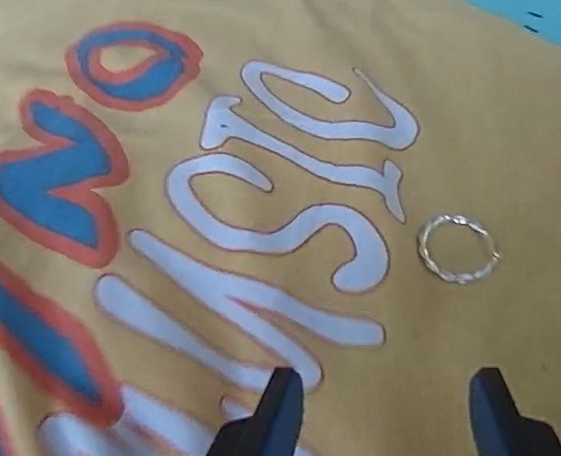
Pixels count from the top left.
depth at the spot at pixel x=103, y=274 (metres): 0.20
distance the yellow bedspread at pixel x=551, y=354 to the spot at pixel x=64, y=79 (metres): 0.33
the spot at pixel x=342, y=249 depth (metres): 0.21
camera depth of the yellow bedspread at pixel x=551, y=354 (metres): 0.19
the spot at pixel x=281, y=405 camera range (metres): 0.10
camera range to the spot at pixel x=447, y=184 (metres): 0.24
